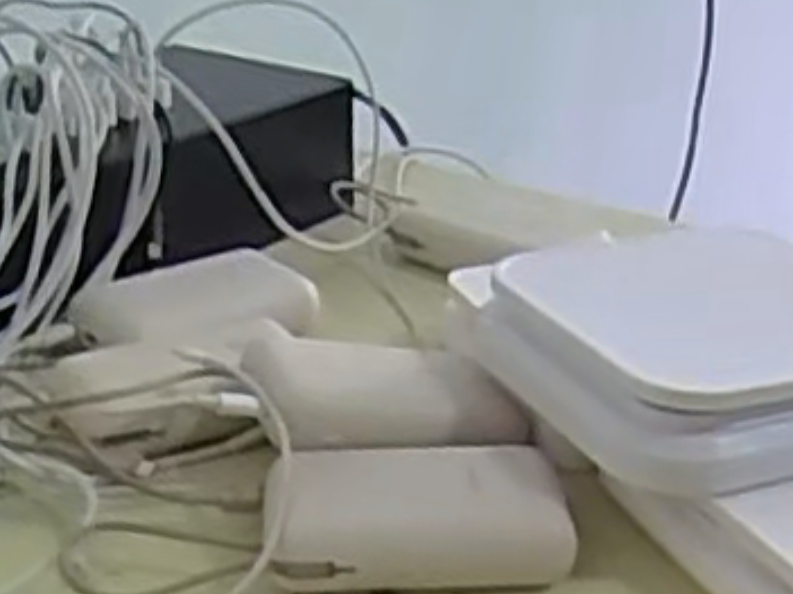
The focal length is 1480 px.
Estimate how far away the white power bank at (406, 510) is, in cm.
50.9
